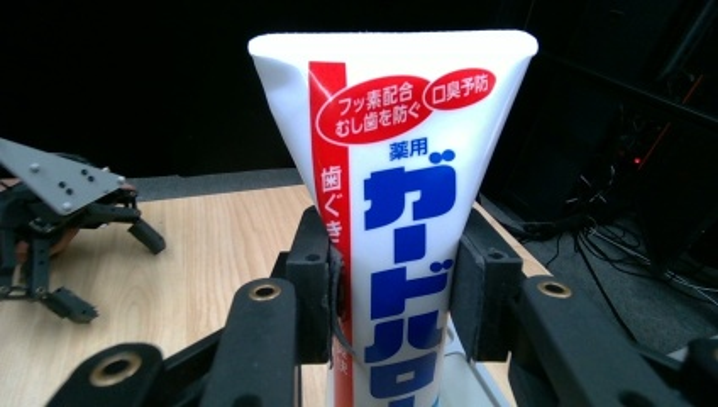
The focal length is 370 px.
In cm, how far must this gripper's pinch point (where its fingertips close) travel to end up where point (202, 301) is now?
31.5

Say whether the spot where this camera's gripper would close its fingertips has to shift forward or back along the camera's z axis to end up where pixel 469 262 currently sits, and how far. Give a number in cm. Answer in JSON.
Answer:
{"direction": "back", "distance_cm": 3.4}

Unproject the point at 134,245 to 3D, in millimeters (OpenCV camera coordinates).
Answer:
(-252, 47, 413)

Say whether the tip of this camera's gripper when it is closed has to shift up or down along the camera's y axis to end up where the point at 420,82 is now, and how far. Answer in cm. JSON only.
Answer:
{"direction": "up", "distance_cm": 2.8}

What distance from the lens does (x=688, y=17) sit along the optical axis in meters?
1.331

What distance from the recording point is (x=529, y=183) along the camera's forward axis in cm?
157.0

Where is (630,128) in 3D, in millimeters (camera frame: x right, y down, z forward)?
(1112, -307, 1491)

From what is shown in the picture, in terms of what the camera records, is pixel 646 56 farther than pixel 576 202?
No

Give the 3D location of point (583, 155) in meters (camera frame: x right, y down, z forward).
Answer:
(0.832, -0.178, 1.354)

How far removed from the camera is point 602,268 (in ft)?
4.968

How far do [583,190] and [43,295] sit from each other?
1.760 metres

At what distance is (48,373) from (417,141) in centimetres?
37.1

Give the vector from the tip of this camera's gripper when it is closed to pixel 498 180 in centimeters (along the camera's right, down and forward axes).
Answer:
(62.1, -10.8, 153.9)

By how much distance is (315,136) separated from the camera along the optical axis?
7.0cm

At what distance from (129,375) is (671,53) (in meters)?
1.938

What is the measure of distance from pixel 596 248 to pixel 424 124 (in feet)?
6.117

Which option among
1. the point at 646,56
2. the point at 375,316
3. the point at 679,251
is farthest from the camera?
the point at 679,251

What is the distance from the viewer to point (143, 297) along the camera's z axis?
359 mm

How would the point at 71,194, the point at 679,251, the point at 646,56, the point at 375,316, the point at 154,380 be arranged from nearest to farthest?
the point at 154,380 → the point at 375,316 → the point at 71,194 → the point at 646,56 → the point at 679,251

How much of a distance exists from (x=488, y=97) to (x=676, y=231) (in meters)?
1.860

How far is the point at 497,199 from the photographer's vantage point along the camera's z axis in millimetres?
1716

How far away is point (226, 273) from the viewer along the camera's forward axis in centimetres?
39.8

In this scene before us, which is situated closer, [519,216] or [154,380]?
[154,380]

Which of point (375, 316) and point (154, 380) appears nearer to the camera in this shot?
point (154, 380)

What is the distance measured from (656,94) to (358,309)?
45.02 inches

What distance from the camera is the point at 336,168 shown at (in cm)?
7.2

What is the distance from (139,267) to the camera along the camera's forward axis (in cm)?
38.9
